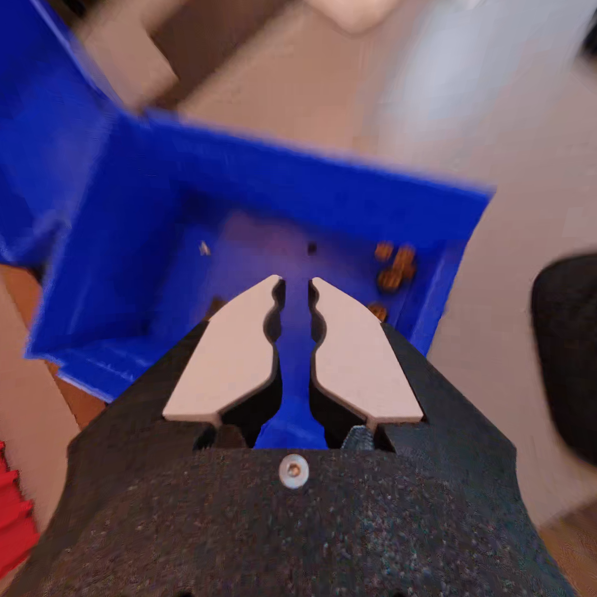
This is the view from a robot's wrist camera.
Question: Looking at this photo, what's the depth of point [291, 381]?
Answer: 25.9 cm

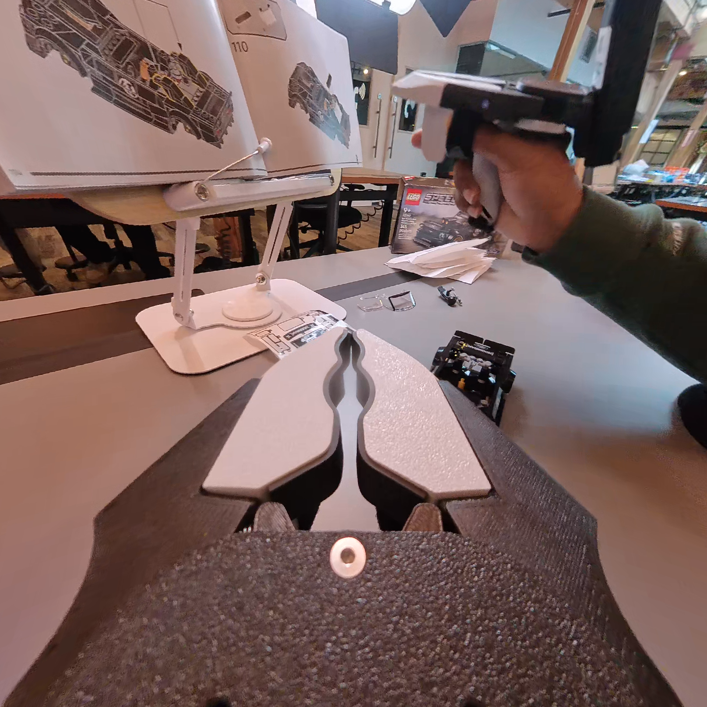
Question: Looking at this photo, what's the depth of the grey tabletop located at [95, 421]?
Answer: 23.5 cm

